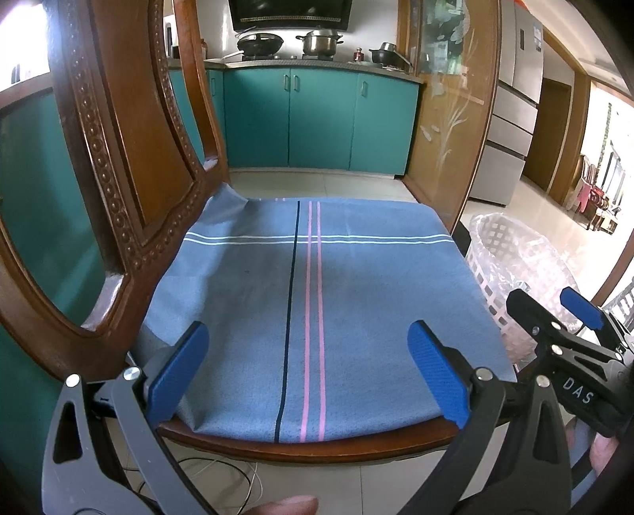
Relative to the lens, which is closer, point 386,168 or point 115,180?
point 115,180

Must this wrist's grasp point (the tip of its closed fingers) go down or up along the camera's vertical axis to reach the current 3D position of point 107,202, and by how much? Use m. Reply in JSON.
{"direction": "up", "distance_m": 0.077}

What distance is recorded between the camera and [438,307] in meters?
0.262

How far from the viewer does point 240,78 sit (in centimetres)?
117.5

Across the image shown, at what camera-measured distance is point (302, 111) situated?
1.350m

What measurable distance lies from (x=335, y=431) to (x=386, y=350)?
98 mm

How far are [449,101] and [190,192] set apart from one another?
1.364 metres

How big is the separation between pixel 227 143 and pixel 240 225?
4.434ft

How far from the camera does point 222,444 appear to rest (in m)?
0.150

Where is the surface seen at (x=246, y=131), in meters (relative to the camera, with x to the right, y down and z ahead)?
(-0.397, -0.809, 1.417)

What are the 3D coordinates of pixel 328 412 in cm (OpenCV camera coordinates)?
(1.8, 13.1, 17.2)

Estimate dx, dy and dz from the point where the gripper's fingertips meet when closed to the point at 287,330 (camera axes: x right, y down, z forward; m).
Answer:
(-0.020, 0.043, 0.114)

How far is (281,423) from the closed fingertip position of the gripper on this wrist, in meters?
0.106

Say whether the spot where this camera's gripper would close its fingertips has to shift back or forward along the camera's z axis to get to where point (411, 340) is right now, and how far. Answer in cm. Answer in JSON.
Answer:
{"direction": "back", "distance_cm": 2.6}

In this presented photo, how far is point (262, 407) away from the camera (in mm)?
176

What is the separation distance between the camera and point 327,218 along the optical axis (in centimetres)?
39.9

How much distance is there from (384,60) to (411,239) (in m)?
1.764

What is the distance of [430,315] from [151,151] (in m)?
0.363

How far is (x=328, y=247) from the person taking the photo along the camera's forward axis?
0.350 m

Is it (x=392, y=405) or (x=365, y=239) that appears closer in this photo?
(x=392, y=405)

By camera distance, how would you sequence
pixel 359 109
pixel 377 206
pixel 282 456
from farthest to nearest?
pixel 359 109 → pixel 377 206 → pixel 282 456

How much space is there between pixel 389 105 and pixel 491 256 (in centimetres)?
146.1

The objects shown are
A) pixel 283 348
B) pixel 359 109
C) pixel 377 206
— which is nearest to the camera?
pixel 283 348

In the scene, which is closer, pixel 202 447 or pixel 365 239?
pixel 202 447

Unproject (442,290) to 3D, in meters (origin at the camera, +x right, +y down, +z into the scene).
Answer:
(0.177, 0.046, 0.283)

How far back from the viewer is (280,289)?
287mm

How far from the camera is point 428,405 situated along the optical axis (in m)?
0.171
